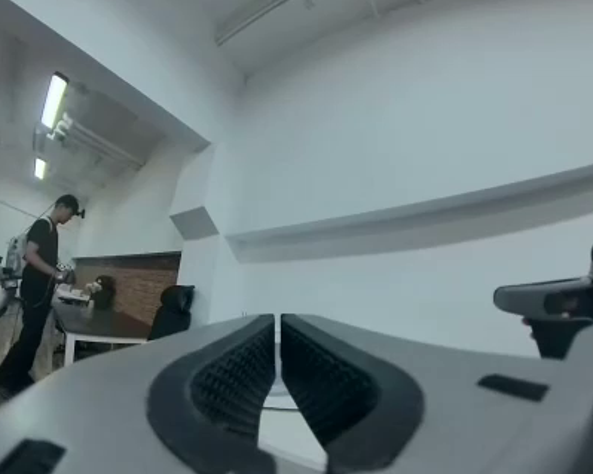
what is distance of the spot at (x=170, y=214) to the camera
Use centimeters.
143.1 cm
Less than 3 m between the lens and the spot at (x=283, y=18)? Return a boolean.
True
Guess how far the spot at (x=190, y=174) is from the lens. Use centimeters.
144.4 cm
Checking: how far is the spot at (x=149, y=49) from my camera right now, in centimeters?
93.9 cm
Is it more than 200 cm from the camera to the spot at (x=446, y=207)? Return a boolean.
False
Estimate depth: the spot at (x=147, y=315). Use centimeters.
192.6 cm
